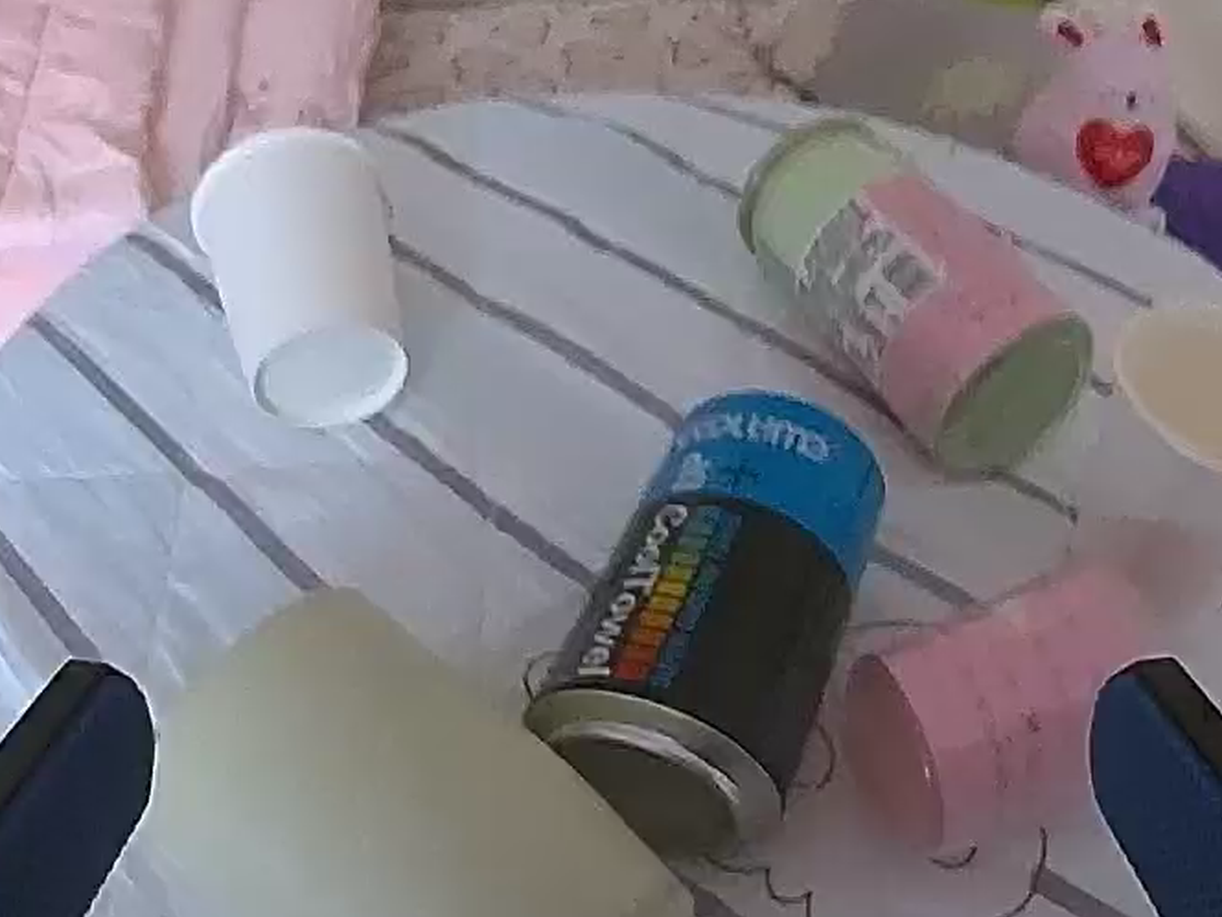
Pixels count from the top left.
**Supposing the image were spun a quarter turn twice, would the small pink cup near (x=970, y=713) lie to the left or right of the white paper cup near (x=286, y=216)?**
Left

**To carry the white paper cup near (x=286, y=216) over to the small pink cup near (x=970, y=713), should the arm head toward the right side of the frame?**
Yes

**If the small pink cup near (x=970, y=713) and the white paper cup near (x=286, y=216) were lined up directly in front of the lens without changing how far each is from it, which would stay fully visible, the white paper cup near (x=286, y=216) or the small pink cup near (x=970, y=713)?**
The small pink cup

**Does the white paper cup near (x=286, y=216) fail to be nearer the lens than the small pink cup near (x=970, y=713)?**
Yes

